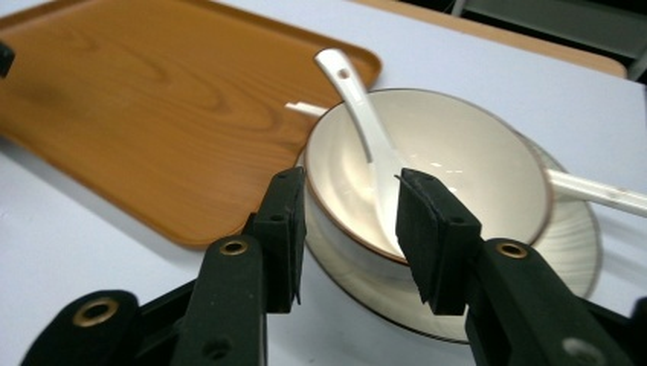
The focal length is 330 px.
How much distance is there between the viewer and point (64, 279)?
0.186 metres

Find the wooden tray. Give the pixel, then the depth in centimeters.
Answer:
(115,99), 28.5 centimeters

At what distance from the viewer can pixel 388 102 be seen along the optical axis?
0.634 ft

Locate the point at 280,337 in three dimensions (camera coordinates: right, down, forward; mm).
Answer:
(-22, 81, 173)

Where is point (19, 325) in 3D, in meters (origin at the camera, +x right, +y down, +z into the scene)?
(-0.156, 0.074, 0.170)

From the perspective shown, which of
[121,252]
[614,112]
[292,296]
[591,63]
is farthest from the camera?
[591,63]

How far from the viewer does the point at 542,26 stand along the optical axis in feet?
5.457

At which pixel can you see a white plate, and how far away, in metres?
[566,252], 0.183 metres

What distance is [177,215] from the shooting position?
0.214 meters

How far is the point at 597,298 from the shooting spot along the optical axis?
196 millimetres

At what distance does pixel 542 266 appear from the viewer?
6.3 cm

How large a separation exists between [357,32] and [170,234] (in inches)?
12.24

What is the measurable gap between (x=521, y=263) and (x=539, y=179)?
0.113 metres

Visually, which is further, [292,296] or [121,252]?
[121,252]

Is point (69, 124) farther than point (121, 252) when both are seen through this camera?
Yes

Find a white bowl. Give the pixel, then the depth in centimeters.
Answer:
[428,153], 20.8 centimeters

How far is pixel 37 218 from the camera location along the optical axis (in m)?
0.209

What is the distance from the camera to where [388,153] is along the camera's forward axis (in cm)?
18.6

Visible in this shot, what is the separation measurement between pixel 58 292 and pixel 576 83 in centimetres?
47.5

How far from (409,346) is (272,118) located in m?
0.198
